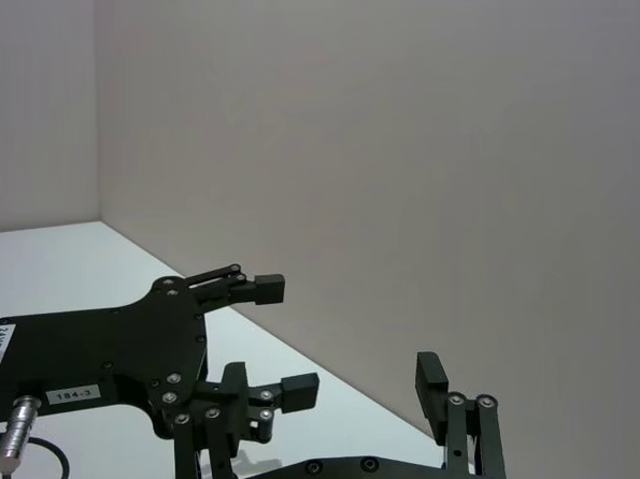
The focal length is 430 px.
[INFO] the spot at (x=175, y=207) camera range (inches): 26.0
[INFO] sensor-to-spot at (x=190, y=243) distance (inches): 25.5
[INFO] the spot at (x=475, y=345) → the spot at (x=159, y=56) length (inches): 22.5
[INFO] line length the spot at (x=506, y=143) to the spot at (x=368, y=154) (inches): 5.1
